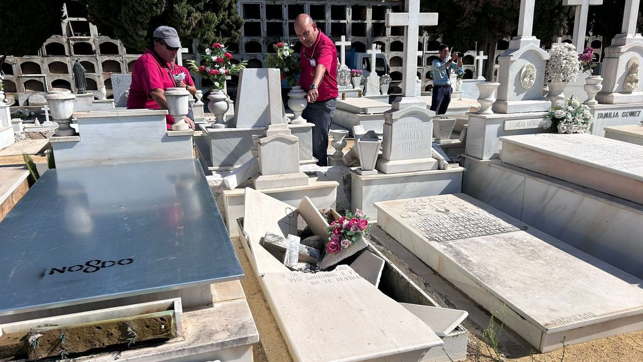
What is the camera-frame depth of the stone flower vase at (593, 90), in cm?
564.1
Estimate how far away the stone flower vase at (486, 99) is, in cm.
466.0
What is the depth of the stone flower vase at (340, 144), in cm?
520.7
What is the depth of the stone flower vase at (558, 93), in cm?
517.6
